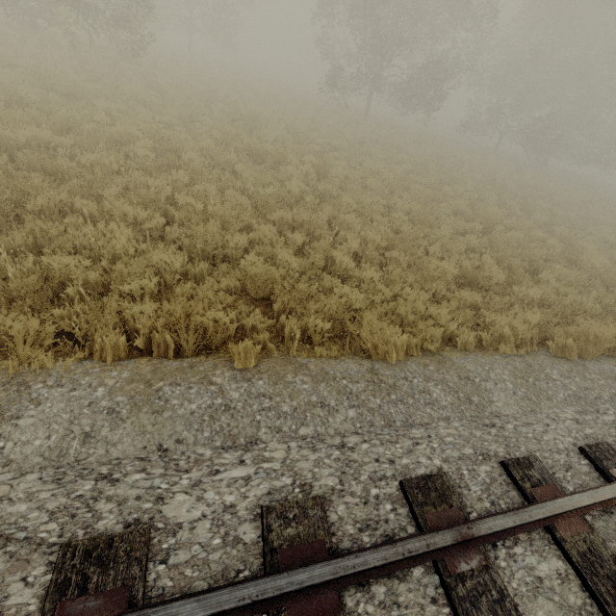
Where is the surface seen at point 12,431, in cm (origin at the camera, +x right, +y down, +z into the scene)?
(-232, 97, 242)

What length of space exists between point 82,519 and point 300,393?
200 centimetres

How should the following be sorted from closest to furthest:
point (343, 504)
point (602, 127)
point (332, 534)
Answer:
point (332, 534) → point (343, 504) → point (602, 127)

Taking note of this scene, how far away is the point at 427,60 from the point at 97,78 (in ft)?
80.8

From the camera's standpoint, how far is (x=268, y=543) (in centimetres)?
211

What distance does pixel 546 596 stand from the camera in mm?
2338

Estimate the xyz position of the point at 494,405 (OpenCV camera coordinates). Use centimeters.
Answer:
(239, 126, 396)

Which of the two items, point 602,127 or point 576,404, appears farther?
point 602,127

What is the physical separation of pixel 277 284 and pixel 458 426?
3307 mm

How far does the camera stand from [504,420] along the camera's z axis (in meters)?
3.76

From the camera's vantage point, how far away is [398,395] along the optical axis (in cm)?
370

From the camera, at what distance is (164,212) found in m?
6.38

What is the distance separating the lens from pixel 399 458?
291 centimetres

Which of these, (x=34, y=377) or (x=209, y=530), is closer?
(x=209, y=530)

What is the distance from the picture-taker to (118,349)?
346 centimetres

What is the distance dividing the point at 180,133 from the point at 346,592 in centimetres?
1219

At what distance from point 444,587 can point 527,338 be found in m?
4.78

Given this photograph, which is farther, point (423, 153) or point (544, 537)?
point (423, 153)

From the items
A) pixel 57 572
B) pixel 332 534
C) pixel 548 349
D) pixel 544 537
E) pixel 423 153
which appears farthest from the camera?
pixel 423 153

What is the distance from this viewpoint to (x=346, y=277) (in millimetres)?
6398

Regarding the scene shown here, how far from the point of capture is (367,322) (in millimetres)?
4512
